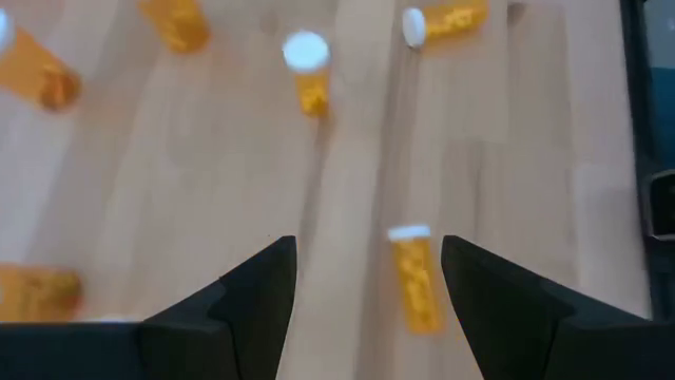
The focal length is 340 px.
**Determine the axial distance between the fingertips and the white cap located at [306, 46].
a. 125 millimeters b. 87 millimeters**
a.

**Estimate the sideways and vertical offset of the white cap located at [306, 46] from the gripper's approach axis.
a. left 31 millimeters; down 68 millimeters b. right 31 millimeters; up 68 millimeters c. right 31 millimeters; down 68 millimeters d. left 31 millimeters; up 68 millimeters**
d.

